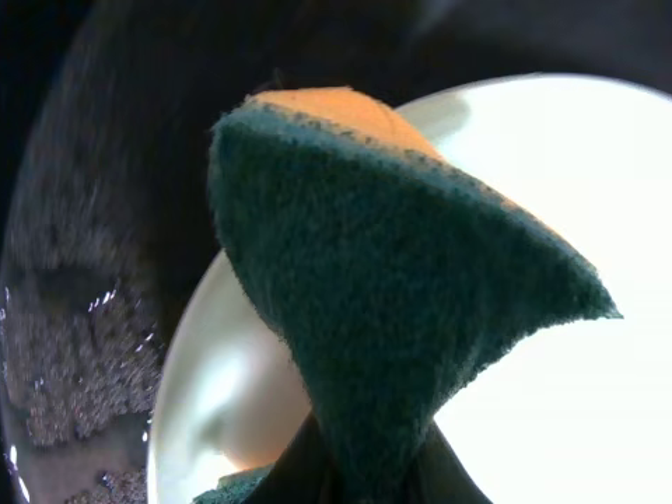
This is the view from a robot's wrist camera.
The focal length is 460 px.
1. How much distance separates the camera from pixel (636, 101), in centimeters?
12.2
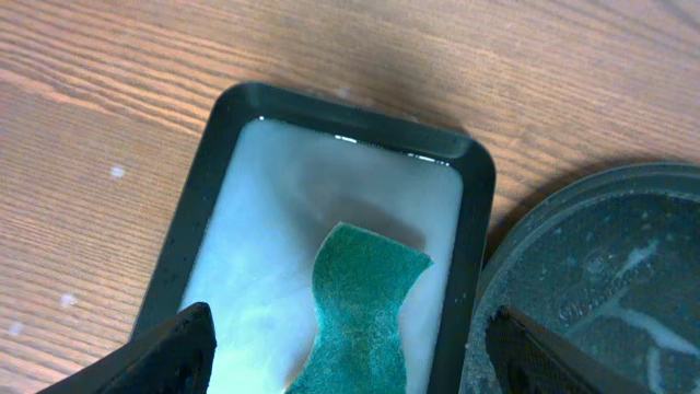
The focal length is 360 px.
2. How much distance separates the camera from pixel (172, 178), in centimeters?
25.3
